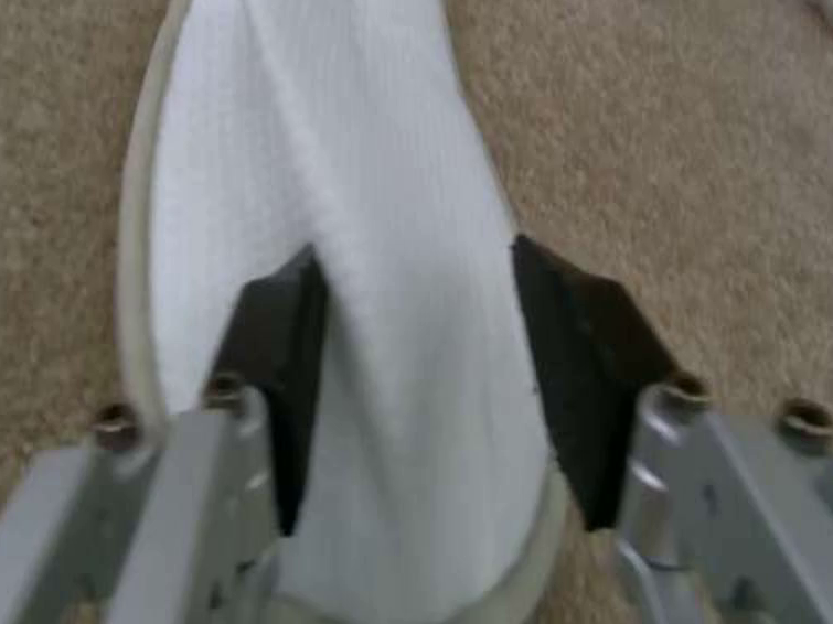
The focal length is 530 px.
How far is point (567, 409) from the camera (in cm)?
10.4
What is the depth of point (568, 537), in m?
0.13
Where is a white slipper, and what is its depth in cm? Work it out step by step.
Location: (246, 104)
Edge pixels: (118, 301), (514, 226)
Size in pixels = √((514 - 118)² + (301 - 226)²) = 403 px
Physical size ≈ 11.5 cm
Depth = focal length × physical size / size in pixels = 530 × 11.5 / 403 = 15.1 cm
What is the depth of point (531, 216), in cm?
17.5
